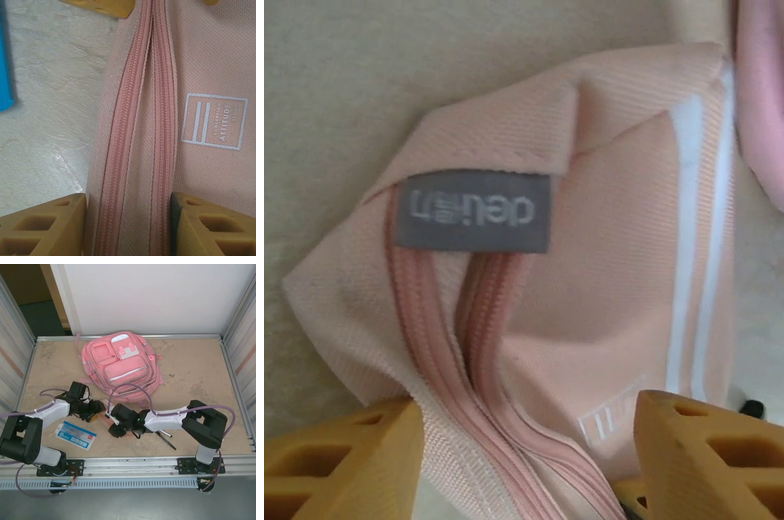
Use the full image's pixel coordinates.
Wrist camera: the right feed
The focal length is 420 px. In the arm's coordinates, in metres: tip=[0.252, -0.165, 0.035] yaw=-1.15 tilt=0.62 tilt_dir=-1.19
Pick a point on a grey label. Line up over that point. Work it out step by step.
Grey label: pixel (473, 211)
Spot straight below the gripper: (517, 403)
Offset right in the image ≈ -0.009 m
Offset up in the image ≈ 0.048 m
Image right, in the arm's axes = (cos(yaw), sin(yaw)) = (cos(-1.15), sin(-1.15)) = (0.408, -0.913)
Image up, in the arm's axes = (-sin(yaw), cos(yaw)) = (0.913, 0.408)
Move = offset right × image right + offset up × image up = -0.009 × (0.408, -0.913) + 0.048 × (0.913, 0.408) = (0.040, 0.028) m
New position = tip + move = (0.252, -0.165) + (0.040, 0.028) = (0.292, -0.137) m
Length of the move = √(0.040² + 0.028²) = 0.049 m
Lined up before moving (within 0.02 m)? 0.049 ≥ 0.02, so no
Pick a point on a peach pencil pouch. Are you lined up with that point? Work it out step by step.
Peach pencil pouch: pixel (590, 293)
Spot straight below the gripper: (517, 403)
Offset right in the image ≈ 0.028 m
Offset up in the image ≈ 0.016 m
Image right, in the arm's axes = (cos(yaw), sin(yaw)) = (cos(-1.15), sin(-1.15)) = (0.408, -0.913)
Image up, in the arm's axes = (-sin(yaw), cos(yaw)) = (0.913, 0.408)
Move = offset right × image right + offset up × image up = 0.028 × (0.408, -0.913) + 0.016 × (0.913, 0.408) = (0.026, -0.019) m
New position = tip + move = (0.252, -0.165) + (0.026, -0.019) = (0.278, -0.184) m
Length of the move = √(0.026² + (-0.019)²) = 0.032 m
Lined up (within 0.02 m)? 0.032 ≥ 0.02, so no
